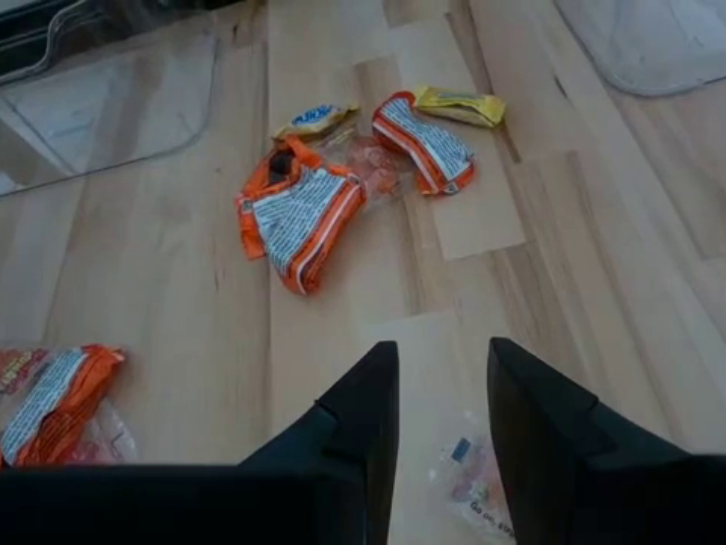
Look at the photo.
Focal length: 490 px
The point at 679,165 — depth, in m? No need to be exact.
about 0.24 metres
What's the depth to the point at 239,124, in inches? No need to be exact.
about 13 inches
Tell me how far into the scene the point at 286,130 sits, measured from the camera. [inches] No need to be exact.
about 12 inches
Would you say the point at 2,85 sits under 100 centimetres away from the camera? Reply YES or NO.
YES
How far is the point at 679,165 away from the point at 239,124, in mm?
about 269 millimetres
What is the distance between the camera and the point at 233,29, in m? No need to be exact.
about 0.41 metres
